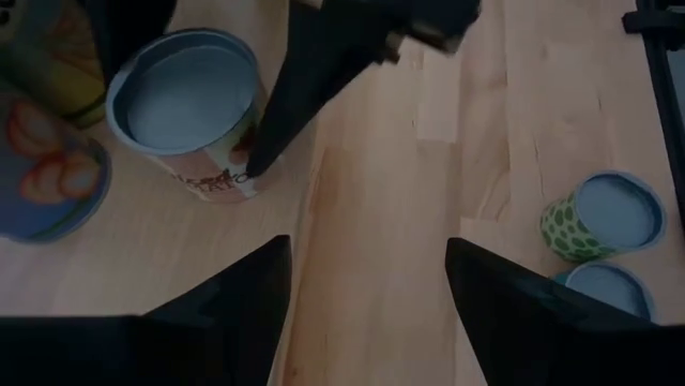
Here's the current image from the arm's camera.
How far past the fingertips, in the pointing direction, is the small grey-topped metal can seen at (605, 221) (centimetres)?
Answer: 14.4
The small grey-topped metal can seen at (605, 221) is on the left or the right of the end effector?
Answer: right
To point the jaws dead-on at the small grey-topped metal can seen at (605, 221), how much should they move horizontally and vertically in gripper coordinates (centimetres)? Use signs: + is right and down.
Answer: (18.9, 5.2)
